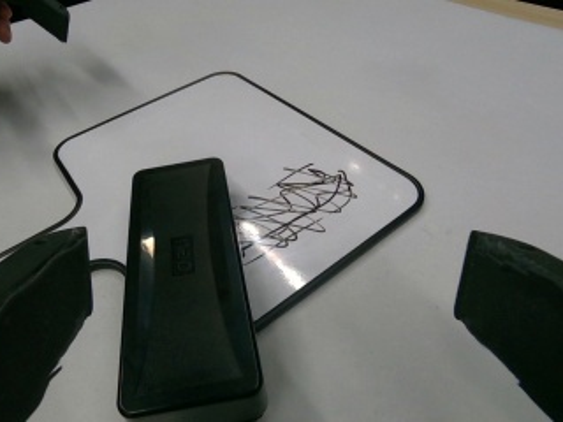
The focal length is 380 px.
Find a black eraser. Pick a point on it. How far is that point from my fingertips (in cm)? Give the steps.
Where the fingertips would meet: at (263, 233), depth ≈ 11.2 cm
Black eraser: at (190, 373), depth ≈ 12.9 cm
Ahead = object depth − fingertip depth = 12.9 − 11.2 = 1.7 cm
Right of the fingertips ≈ -2.3 cm
Down from the fingertips ≈ 4.9 cm
Straight-line distance = √(ahead² + right² + down²) = √(1.7² + (-2.3)² + 4.9²) = 5.7 cm
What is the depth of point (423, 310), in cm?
16.9
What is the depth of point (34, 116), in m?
0.321
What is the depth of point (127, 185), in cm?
24.4
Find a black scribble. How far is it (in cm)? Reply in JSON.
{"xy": [315, 192], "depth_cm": 22.2}
